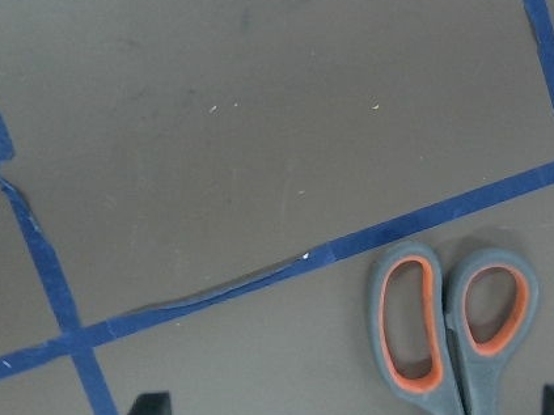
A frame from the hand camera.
Find the depth of the scissors located at x=456, y=350. Round it. Spell it out.
=> Twenty-eight centimetres.
Can you tell how far the point at x=427, y=177 is from the camera? Round it. Spell it out.
=> Twenty-seven centimetres.
Find the depth of the point at x=208, y=272. Round it. Spell it out.
=> Twenty-seven centimetres.
Estimate how far from the lens the point at x=311, y=49 is. Round it. Spell it out.
=> Twenty-six centimetres.
Checking: how far is the point at x=379, y=64 from my camera right now? Round it. Spell it out.
=> Twenty-six centimetres.
Distance between the scissors located at x=456, y=350 and the point at x=410, y=249 please
Round it. Spell it out.
=> Five centimetres.
How far would I have to move to get from the point at x=208, y=272 to the point at x=311, y=49 in a straight line? Round it. Spell it out.
=> Eleven centimetres.
